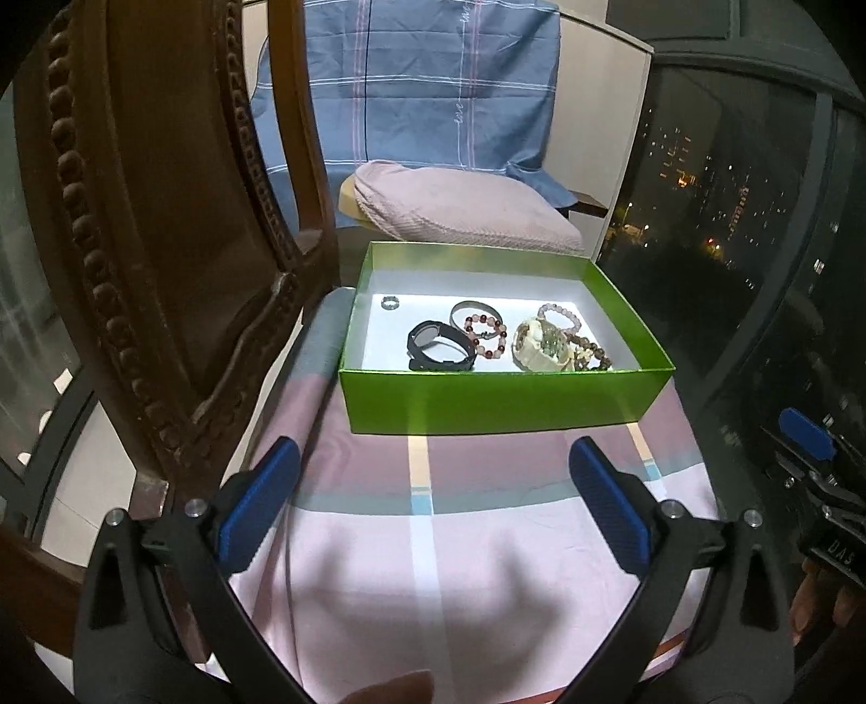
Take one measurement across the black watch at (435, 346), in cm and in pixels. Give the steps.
Physical size ≈ 6.5 cm
Endpoints: (407, 346), (474, 346)
Apparent size = 474 - 407 = 67 px
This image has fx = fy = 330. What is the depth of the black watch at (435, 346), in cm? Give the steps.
Distance = focal length * physical size / apparent size = 330 * 6.5 / 67 = 32.0 cm
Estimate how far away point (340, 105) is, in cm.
76.4
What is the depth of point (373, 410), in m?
0.233
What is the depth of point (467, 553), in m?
0.188
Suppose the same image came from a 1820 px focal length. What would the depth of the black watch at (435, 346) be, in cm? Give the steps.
Distance = focal length * physical size / apparent size = 1820 * 6.5 / 67 = 176.6 cm
